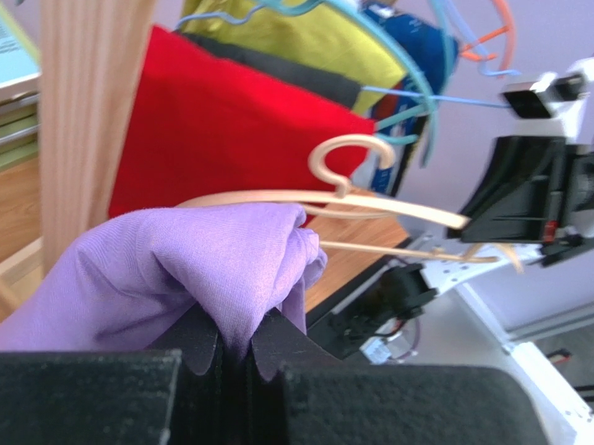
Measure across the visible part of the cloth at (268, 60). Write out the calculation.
True span ≈ 18.3 cm
Edge pixels: (203, 35), (357, 96)
Apparent span = √((357 − 203)² + (96 − 35)²) = 166 px
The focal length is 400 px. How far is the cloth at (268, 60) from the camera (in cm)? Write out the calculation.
Depth = focal length × true span / apparent span = 400 × 18.3 / 166 = 44.1 cm
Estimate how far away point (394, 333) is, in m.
0.75
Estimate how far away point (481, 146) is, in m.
0.78
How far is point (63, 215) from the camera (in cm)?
28.1
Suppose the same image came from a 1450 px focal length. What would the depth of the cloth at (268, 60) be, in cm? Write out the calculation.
Depth = focal length × true span / apparent span = 1450 × 18.3 / 166 = 159.8 cm
